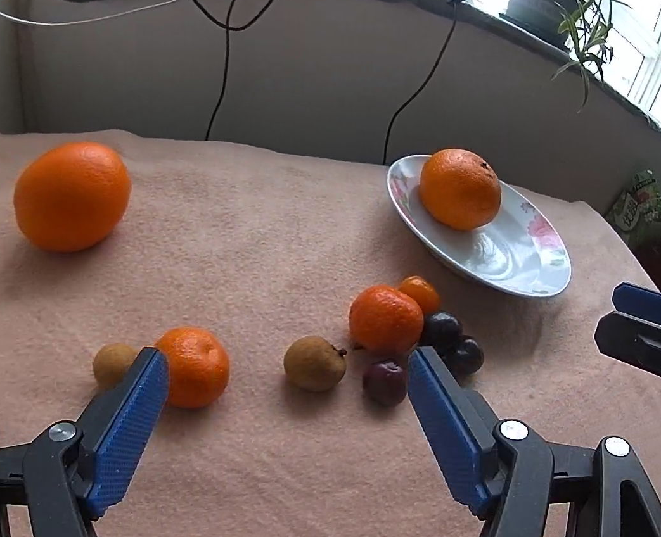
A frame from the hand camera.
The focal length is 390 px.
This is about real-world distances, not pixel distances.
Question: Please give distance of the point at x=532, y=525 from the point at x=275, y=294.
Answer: 189 millimetres.

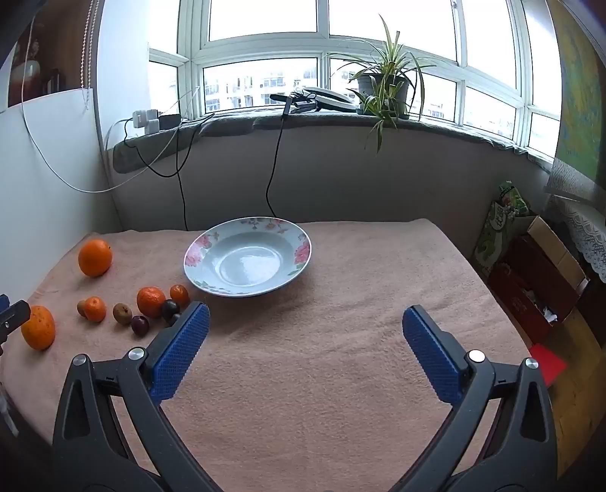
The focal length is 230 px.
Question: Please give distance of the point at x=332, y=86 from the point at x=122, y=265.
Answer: 1230 millimetres.

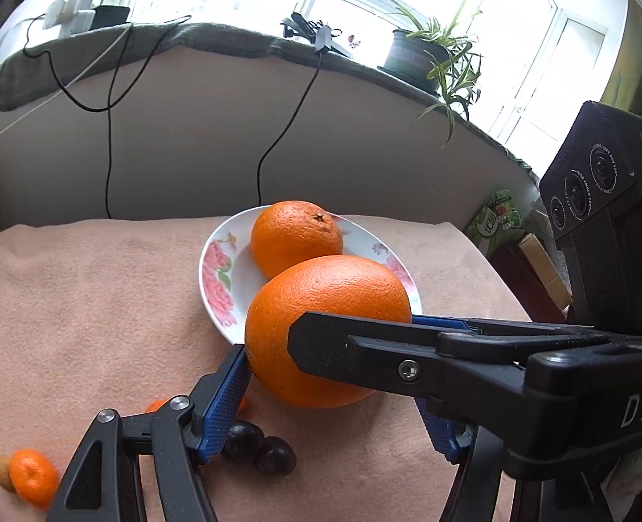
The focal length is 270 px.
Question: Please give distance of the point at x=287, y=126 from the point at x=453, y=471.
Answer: 414 millimetres.

